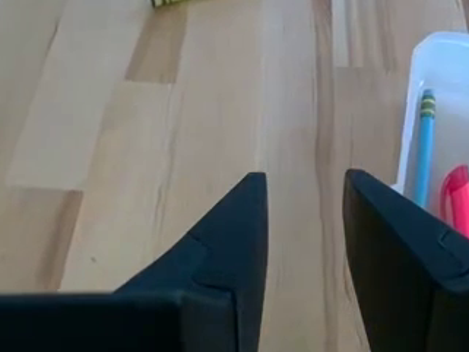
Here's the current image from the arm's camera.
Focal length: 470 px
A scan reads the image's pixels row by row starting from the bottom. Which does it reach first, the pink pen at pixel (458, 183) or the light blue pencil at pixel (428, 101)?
The pink pen

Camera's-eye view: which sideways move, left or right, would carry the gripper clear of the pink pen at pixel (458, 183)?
Left

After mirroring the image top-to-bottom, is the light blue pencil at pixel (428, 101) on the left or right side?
Right

